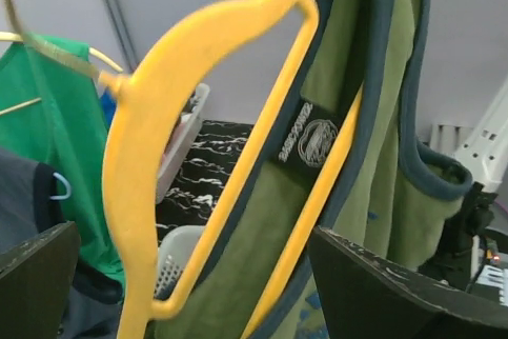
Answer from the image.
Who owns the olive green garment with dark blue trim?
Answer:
The photo can't tell who owns the garment.
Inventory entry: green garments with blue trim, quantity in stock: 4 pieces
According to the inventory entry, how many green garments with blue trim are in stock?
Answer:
4 pieces
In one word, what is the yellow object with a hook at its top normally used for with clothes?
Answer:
Hanging
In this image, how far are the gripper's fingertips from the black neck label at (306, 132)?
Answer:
9.4 cm
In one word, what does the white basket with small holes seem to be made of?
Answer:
Plastic
